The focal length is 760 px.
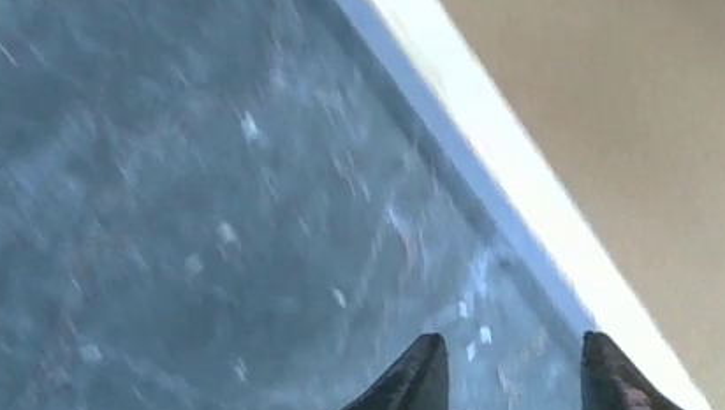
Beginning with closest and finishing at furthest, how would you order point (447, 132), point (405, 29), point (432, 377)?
point (432, 377) < point (405, 29) < point (447, 132)

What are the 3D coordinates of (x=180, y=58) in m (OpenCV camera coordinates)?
(-0.040, -0.033, 0.187)

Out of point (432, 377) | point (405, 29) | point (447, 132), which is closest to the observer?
point (432, 377)

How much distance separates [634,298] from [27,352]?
0.490 ft

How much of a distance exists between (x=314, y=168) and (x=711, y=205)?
0.12 meters

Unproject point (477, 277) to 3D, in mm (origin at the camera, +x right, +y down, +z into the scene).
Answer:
(32, 20, 208)

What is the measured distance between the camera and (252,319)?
19.4cm

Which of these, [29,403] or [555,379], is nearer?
[29,403]

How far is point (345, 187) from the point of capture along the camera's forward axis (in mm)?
197

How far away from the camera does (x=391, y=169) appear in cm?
20.0

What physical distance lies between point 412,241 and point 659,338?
77 mm

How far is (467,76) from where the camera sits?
7.24 inches

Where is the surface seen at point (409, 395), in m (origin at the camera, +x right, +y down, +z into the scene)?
(0.007, 0.027, 0.106)

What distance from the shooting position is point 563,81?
20.8 centimetres

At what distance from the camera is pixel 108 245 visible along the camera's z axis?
0.19m

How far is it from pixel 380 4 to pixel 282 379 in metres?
0.09

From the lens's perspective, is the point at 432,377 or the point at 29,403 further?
the point at 29,403

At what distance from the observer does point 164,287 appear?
0.19m

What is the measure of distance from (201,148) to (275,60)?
0.089ft

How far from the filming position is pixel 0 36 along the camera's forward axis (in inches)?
7.03

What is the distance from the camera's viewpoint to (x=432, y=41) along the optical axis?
0.595ft

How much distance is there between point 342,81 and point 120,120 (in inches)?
2.00

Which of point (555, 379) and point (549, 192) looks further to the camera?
point (555, 379)
